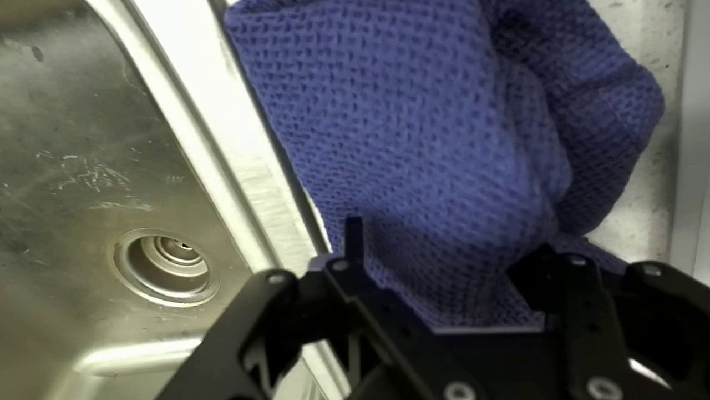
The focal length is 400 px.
Locate a crumpled blue-purple cloth and estimate the distance from the camera (inches). (Use "skip" if it's out of view.)
column 410, row 111, 4.9 in
